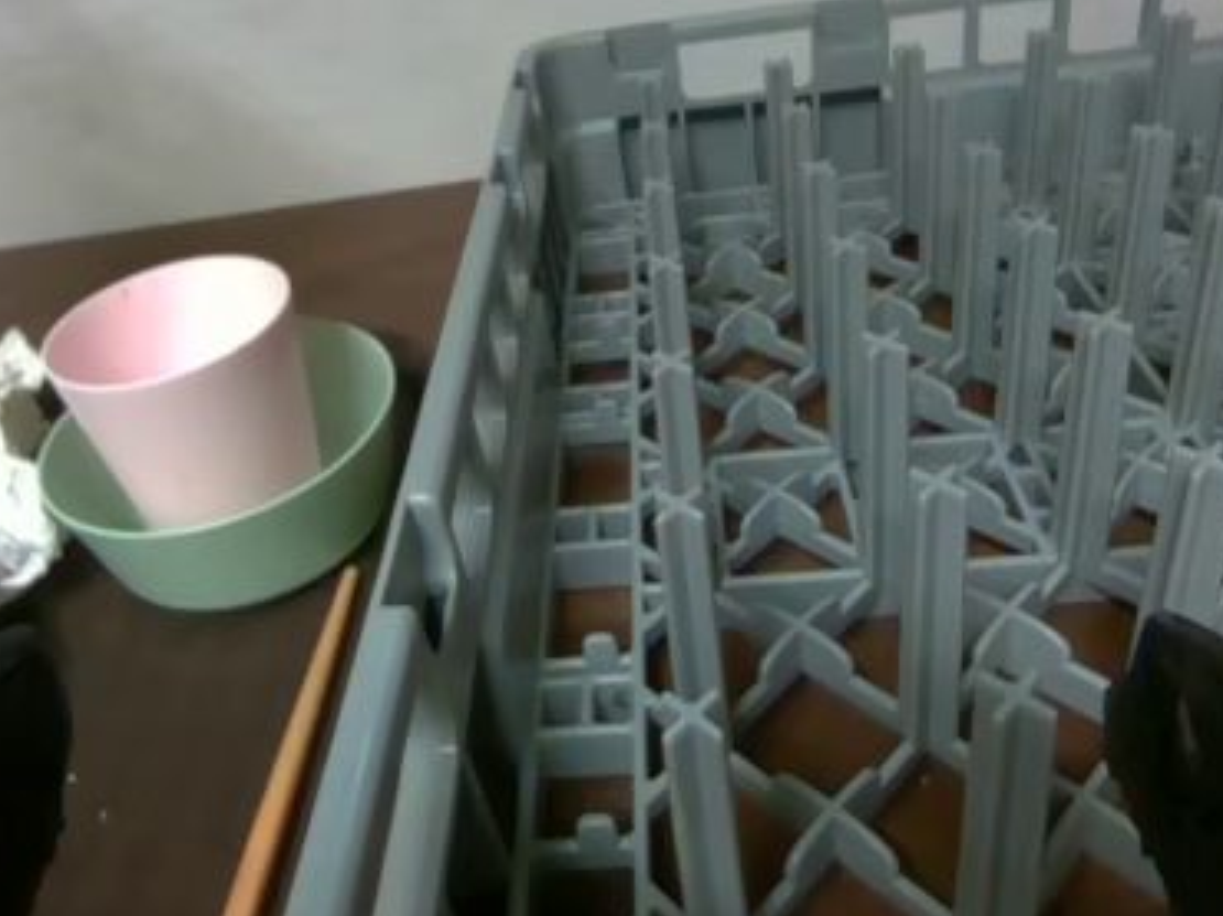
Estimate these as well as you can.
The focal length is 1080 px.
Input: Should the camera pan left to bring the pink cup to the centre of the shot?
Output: yes
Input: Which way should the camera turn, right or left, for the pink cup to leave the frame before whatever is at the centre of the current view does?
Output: right
